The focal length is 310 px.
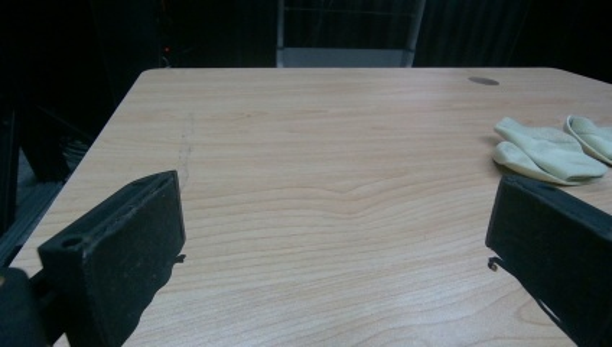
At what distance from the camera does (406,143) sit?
31.6 centimetres

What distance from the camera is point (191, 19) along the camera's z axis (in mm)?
1401

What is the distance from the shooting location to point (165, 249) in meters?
0.078

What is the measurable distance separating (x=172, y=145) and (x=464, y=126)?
1.042 feet

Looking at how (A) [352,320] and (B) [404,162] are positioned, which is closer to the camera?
(A) [352,320]

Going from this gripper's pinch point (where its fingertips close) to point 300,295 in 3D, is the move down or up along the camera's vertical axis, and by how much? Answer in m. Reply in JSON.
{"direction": "down", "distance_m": 0.055}

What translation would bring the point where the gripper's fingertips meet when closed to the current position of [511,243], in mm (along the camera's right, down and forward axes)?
(44, 11, -32)

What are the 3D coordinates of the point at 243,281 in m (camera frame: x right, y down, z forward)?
(-0.034, 0.057, 0.167)

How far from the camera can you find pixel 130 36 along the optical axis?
1.085 metres

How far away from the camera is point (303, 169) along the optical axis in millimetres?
264

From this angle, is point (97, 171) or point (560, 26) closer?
point (97, 171)

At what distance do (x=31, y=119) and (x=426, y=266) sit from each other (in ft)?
4.225

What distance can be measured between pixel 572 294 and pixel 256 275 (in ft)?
0.451

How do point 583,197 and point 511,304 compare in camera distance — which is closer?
point 511,304

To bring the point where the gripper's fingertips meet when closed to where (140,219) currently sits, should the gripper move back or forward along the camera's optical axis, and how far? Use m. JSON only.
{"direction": "back", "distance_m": 0.045}

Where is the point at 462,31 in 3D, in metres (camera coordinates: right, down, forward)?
(0.777, -0.708, 1.545)

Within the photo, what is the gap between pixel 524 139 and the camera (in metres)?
0.298

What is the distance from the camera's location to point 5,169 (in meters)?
0.925

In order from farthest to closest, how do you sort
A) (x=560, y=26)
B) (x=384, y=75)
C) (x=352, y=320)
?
(x=560, y=26), (x=384, y=75), (x=352, y=320)

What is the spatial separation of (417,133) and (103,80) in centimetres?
125.2

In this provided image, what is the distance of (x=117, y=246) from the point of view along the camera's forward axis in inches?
2.40

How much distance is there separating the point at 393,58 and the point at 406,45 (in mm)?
86

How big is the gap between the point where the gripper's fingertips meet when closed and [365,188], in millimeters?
137

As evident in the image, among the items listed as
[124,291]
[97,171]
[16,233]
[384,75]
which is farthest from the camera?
[16,233]

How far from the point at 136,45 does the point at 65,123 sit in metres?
0.367

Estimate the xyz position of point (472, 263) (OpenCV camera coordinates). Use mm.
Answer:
(99, 53, 185)

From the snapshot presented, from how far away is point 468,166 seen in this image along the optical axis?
0.928 ft
